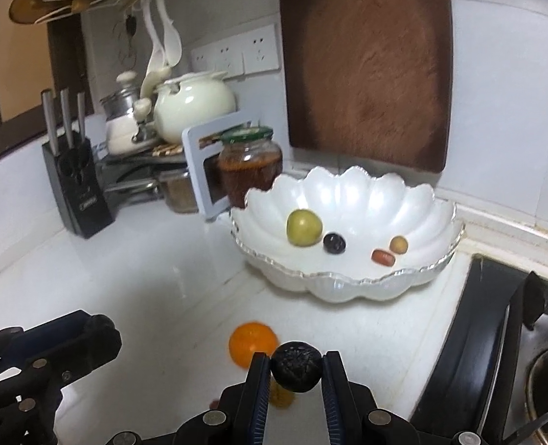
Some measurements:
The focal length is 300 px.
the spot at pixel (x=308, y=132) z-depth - 49.4 cm.
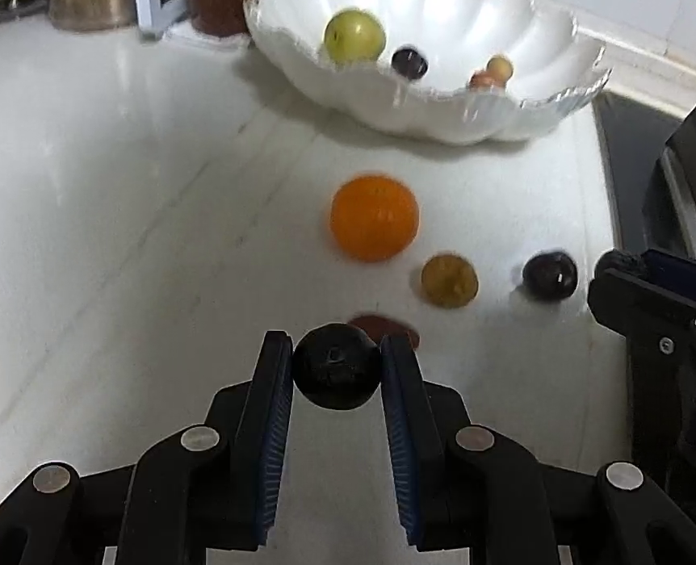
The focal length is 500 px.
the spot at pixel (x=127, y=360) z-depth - 20.3 cm.
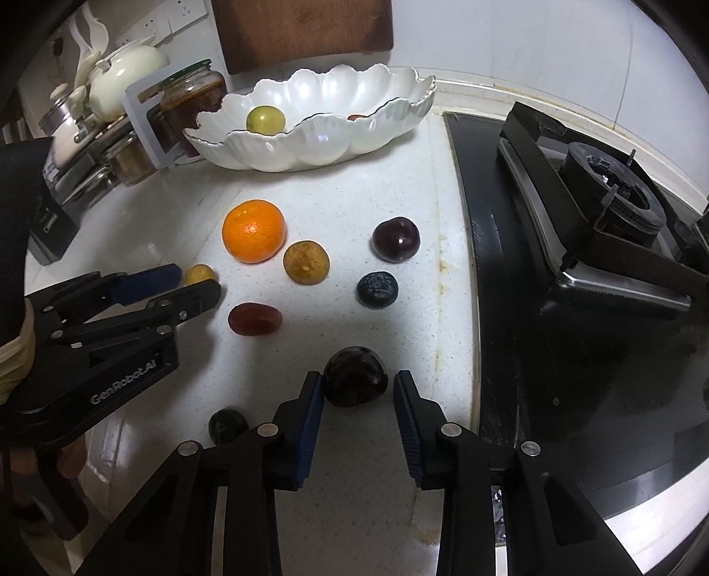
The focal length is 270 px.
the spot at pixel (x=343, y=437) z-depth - 11.9 cm.
